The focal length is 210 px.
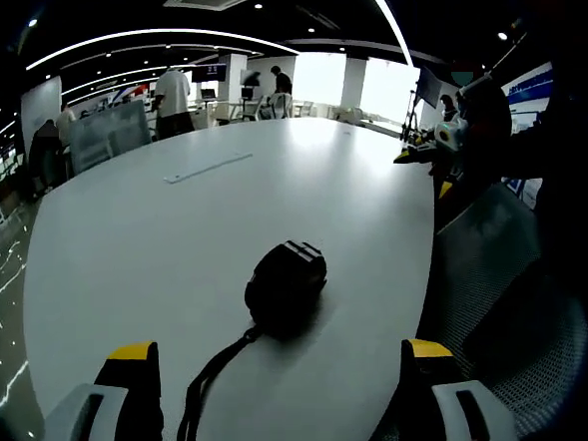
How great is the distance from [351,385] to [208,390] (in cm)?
14.0

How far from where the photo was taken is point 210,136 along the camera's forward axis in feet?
2.755

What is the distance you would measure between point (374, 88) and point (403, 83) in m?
0.732

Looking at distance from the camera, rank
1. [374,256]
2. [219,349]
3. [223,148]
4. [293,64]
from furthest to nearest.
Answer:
[293,64] → [223,148] → [374,256] → [219,349]

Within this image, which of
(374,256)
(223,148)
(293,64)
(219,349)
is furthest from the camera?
(293,64)

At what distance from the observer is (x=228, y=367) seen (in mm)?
162

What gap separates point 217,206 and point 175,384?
1.021ft

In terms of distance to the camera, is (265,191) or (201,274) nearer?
(201,274)

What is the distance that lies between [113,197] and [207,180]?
26.2 cm

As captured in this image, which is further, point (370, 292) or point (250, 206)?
point (250, 206)

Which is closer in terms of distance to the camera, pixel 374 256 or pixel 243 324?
pixel 243 324

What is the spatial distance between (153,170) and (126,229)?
29.4 centimetres

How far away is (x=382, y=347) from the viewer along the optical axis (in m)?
0.192

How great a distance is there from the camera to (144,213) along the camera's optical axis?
0.346 m

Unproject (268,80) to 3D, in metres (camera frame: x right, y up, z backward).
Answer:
(-0.725, 4.066, -5.115)

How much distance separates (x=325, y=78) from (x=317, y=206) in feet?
18.198

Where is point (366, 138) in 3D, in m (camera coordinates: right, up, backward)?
(0.432, 0.499, -1.149)

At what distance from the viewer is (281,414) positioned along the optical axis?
129 mm

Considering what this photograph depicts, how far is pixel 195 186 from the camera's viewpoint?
44.5 cm

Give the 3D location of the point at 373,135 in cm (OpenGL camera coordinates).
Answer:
(54.8, 59.9, -131.2)

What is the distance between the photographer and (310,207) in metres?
0.412

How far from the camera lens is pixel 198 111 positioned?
301.0 centimetres

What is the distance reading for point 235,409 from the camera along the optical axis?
12.7 cm
